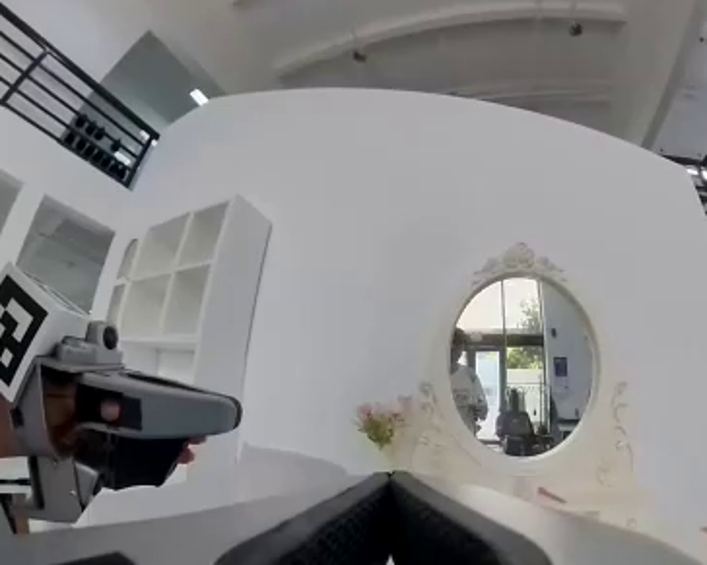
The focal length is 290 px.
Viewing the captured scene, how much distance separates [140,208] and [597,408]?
3.36m

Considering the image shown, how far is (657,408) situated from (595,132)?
3.722 ft

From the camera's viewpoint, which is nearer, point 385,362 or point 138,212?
point 385,362

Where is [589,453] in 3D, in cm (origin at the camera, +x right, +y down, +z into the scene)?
(65.4, 46.1, 57.2)

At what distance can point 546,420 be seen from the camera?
2.290 ft

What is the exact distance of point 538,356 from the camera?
0.78 metres

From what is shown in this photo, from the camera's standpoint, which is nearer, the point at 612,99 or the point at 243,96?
the point at 243,96

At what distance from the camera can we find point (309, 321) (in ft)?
3.76

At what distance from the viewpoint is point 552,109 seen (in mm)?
3567

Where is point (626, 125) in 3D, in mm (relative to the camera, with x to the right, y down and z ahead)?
(3812, -2484, 3028)

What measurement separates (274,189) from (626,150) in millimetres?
1679

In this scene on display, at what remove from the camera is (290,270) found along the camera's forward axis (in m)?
1.30

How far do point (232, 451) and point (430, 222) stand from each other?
1.21m

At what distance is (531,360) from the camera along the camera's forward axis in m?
0.79

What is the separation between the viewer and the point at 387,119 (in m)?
1.45

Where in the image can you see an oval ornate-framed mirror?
(525, 365)

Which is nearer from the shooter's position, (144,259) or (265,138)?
(144,259)

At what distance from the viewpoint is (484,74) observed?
3.76 metres
